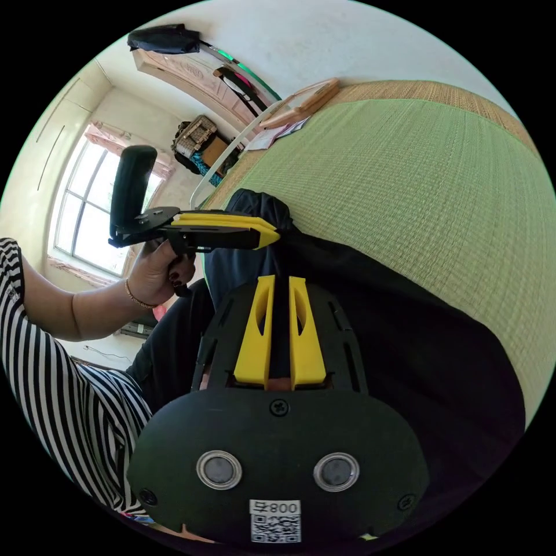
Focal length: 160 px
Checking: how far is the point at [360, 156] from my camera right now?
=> 7.9in.
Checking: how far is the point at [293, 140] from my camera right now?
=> 14.8in.
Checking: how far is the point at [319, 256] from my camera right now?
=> 6.9in.
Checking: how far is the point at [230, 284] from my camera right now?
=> 10.5in.
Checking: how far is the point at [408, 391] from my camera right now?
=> 3.5in.
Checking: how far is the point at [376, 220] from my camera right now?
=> 6.4in.
